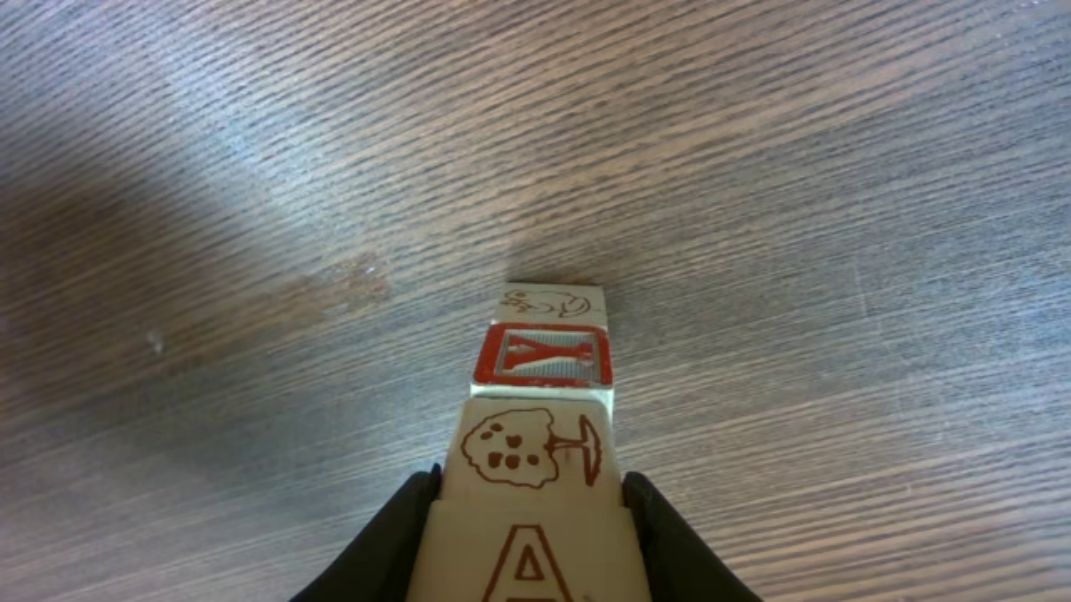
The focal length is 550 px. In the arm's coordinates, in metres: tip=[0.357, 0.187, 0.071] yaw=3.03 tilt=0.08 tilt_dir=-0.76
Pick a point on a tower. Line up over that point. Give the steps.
Tower: at (544, 355)
Spot straight below the gripper: (549, 315)
Offset right in the image: about 0.001 m
Offset up in the image: about 0.010 m, after correcting for the viewing angle (in raw pixels, the point is below the landing spot)
Image right, in the arm's axes = (cos(yaw), sin(yaw)) = (cos(3.03), sin(3.03)) = (-0.994, 0.111)
Image up, in the arm's axes = (-sin(yaw), cos(yaw)) = (-0.111, -0.994)
Move = offset right * image right + offset up * image up = 0.001 * (-0.994, 0.111) + 0.010 * (-0.111, -0.994) = (-0.002, -0.010) m
New position = tip + move = (0.357, 0.187) + (-0.002, -0.010) = (0.355, 0.177) m
Distance to move = sqrt((-0.002)^2 + (-0.010)^2) = 0.010 m
Lined up already (within 0.02 m)? 0.010 < 0.02, so yes
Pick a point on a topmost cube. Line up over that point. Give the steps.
Topmost cube: at (527, 561)
Spot straight below the gripper: (549, 315)
Offset right in the image: about 0.001 m
Offset up in the image: about 0.009 m, after correcting for the viewing angle (in raw pixels, the point is below the landing spot)
Image right, in the arm's axes = (cos(yaw), sin(yaw)) = (cos(3.03), sin(3.03)) = (-0.994, 0.111)
Image up, in the arm's axes = (-sin(yaw), cos(yaw)) = (-0.111, -0.994)
Move = offset right * image right + offset up * image up = 0.001 * (-0.994, 0.111) + 0.009 * (-0.111, -0.994) = (-0.002, -0.009) m
New position = tip + move = (0.357, 0.187) + (-0.002, -0.009) = (0.355, 0.178) m
Distance to move = sqrt((-0.002)^2 + (-0.009)^2) = 0.009 m
Lined up already (within 0.02 m)? 0.009 < 0.02, so yes
